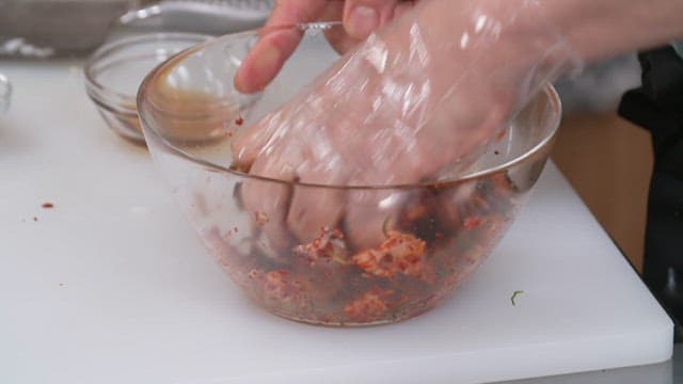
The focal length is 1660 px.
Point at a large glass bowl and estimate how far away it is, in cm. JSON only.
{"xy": [327, 260], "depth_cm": 71.2}
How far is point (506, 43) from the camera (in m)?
0.70
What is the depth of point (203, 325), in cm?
73.5
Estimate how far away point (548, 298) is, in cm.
75.9
